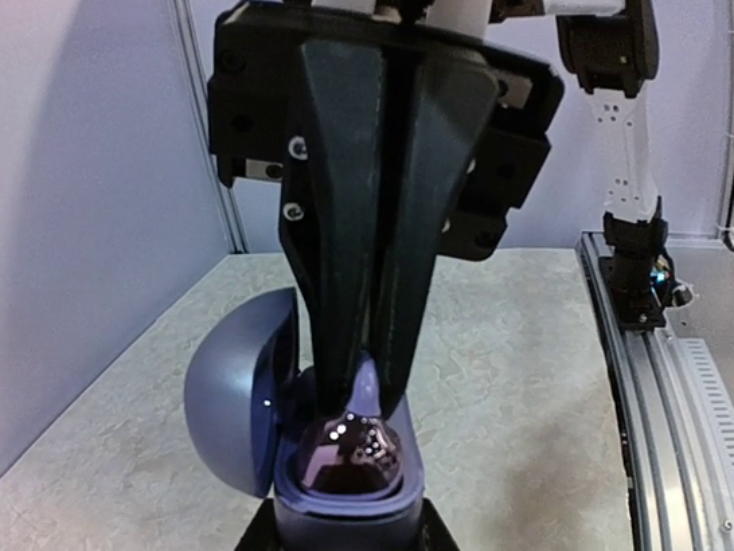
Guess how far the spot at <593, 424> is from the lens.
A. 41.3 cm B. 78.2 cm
A
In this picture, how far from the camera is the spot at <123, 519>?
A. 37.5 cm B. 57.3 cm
A
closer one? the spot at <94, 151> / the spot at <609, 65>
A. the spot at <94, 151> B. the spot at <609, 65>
B
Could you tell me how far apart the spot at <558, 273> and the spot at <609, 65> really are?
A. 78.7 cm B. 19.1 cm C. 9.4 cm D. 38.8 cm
D
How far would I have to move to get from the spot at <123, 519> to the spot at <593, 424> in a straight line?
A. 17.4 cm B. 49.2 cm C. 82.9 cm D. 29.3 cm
B
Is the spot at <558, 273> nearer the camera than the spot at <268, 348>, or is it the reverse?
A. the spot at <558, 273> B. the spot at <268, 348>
B
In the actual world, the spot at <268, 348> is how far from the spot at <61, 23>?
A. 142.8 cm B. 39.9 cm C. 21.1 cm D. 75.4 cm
D
